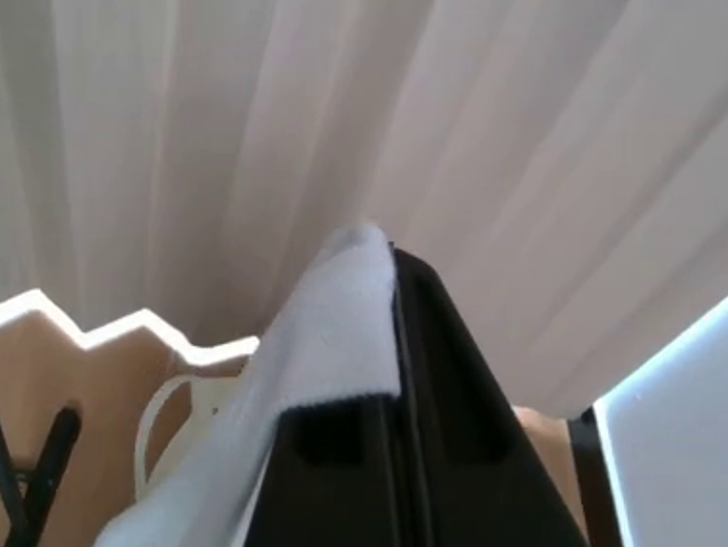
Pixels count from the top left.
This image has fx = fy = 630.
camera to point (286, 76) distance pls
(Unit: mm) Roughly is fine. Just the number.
751
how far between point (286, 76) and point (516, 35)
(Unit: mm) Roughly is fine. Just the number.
264
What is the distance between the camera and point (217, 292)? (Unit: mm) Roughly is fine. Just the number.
1055
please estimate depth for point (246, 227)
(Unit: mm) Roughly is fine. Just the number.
939
